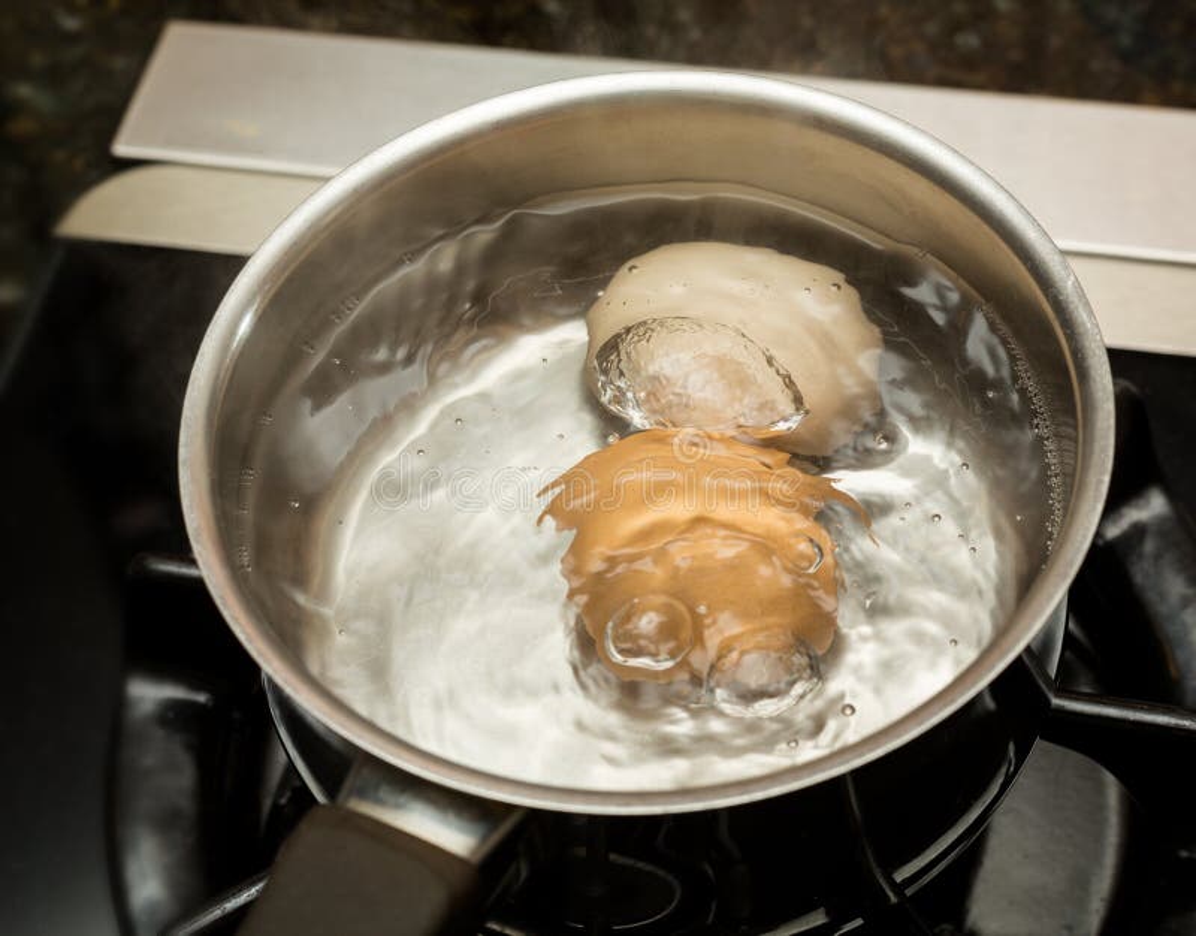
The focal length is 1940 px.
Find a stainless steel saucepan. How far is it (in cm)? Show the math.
Pixel: (322, 356)
Edge pixels: (239, 633), (1002, 192)
Apparent size = sqrt((1002 - 239)^2 + (633 - 192)^2) = 881 px
Real size ≈ 15.7 cm
Depth = focal length * real size / apparent size = 1940 * 15.7 / 881 = 34.6 cm
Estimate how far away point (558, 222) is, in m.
0.383
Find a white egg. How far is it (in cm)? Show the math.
Pixel: (766, 317)
Edge pixels: (619, 269), (876, 377)
Apparent size = sqrt((876 - 619)^2 + (377 - 269)^2) = 279 px
Real size ≈ 5.4 cm
Depth = focal length * real size / apparent size = 1940 * 5.4 / 279 = 37.5 cm
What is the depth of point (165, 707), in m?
0.378
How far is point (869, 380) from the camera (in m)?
0.370
